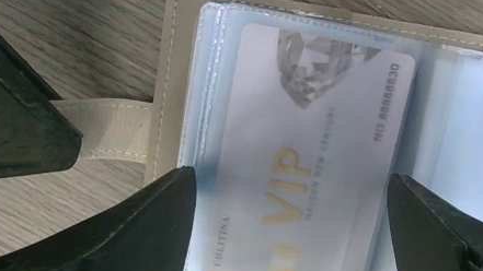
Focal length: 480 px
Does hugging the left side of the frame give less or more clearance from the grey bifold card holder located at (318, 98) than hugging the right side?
More.

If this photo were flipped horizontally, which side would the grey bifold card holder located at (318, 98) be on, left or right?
Left.

